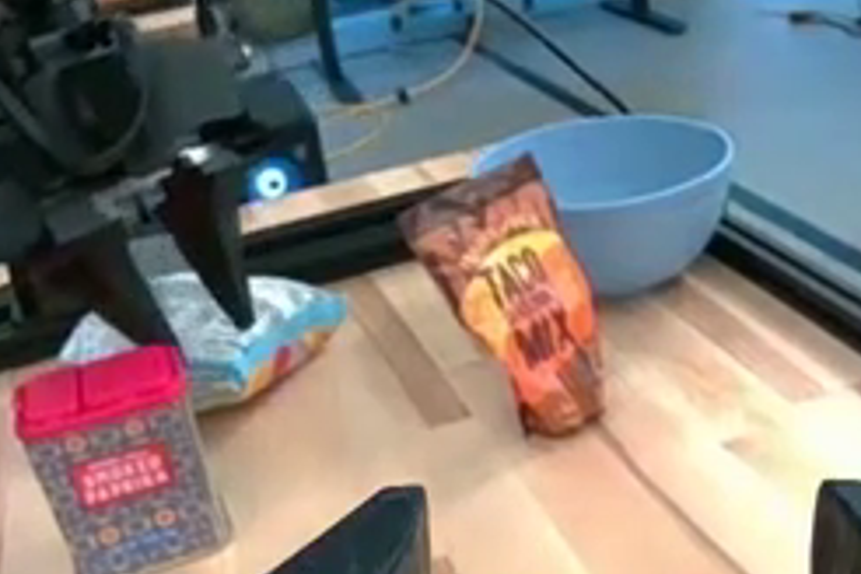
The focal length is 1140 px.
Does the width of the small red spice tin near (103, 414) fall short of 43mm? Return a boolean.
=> false
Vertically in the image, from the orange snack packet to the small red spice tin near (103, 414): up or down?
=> down
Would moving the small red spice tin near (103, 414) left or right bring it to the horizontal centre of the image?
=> right
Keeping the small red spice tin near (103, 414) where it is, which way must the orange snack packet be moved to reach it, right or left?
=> left
